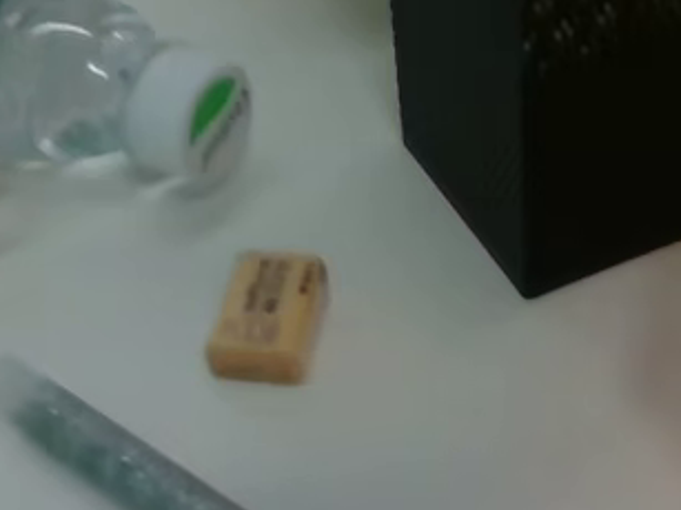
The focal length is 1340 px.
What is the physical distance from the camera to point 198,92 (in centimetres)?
32.5

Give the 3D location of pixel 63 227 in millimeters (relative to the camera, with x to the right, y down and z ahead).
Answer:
(-75, -8, 363)

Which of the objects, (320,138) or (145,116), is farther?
(320,138)

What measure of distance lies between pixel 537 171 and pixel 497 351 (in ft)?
0.146

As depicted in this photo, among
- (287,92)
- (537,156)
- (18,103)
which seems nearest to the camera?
(537,156)

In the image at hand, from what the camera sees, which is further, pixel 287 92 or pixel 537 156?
pixel 287 92

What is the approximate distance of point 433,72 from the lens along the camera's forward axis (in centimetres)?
32.8

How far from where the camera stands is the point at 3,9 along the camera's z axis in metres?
0.339

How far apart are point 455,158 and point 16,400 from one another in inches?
4.82

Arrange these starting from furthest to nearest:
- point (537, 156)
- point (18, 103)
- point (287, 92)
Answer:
point (287, 92) > point (18, 103) > point (537, 156)

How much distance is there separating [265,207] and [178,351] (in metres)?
0.054

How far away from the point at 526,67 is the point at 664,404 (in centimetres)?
8.1

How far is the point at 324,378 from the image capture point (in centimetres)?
31.4

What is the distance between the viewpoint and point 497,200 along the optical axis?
0.318m

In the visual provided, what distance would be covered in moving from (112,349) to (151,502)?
0.056 m

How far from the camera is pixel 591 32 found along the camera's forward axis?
27.7 centimetres

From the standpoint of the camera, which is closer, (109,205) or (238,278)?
(238,278)

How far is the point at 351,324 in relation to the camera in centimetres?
32.6

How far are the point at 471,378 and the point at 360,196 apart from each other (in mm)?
70

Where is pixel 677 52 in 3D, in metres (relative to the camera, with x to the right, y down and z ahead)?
(0.071, -0.043, 0.290)

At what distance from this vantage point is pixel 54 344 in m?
0.331

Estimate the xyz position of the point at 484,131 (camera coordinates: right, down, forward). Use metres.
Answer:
(0.033, -0.028, 0.310)

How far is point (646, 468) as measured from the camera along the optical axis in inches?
11.30
